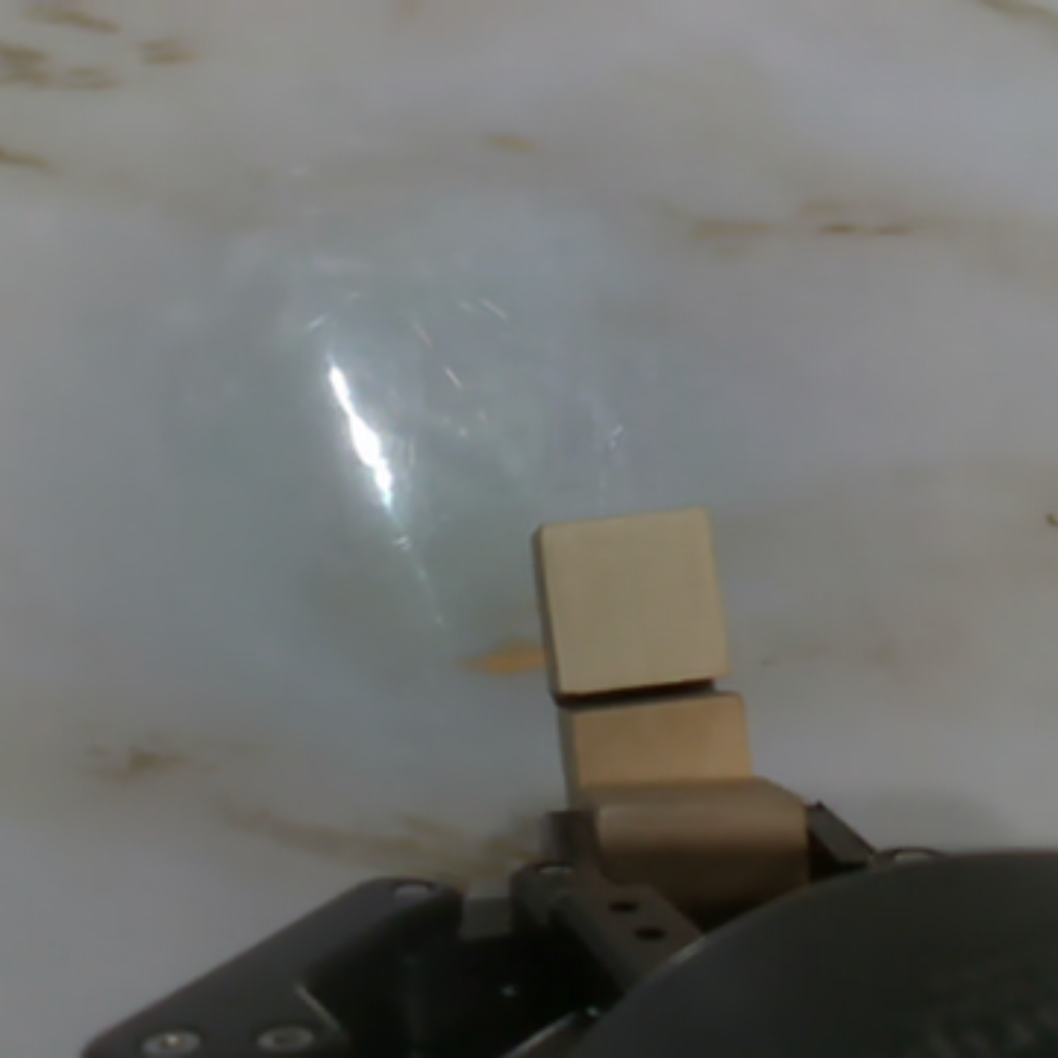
Q: If I'm looking through this camera, how far away is the small tan block seen at x=627, y=568?
1. 44.2 centimeters
2. 85.6 centimeters
3. 22.8 centimeters
4. 11.8 centimeters
A: 3.
Q: Could you tell me the width of the small tan block seen at x=627, y=568?
1. 3.1 centimeters
2. 6.2 centimeters
3. 0.8 centimeters
4. 1.5 centimeters
A: 1.
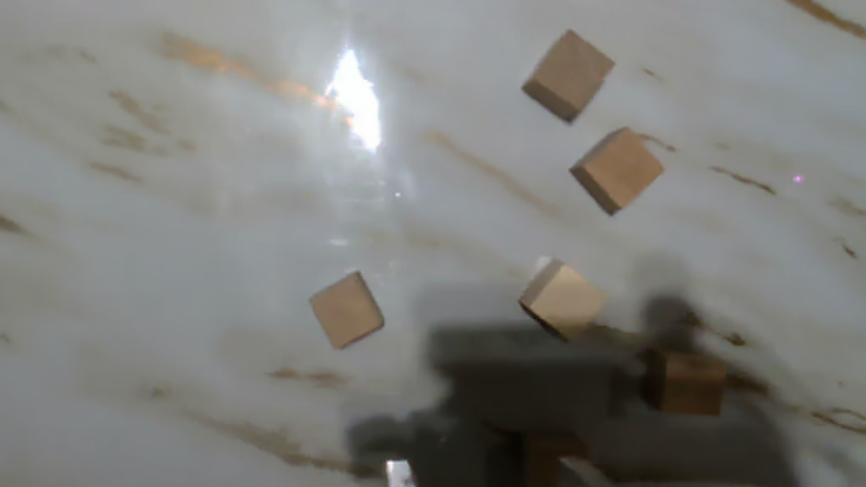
Q: If I'm looking through this camera, how far away is the small tan block seen at x=344, y=306?
1. 12.1 centimeters
2. 6.7 centimeters
3. 39.6 centimeters
4. 21.9 centimeters
A: 3.
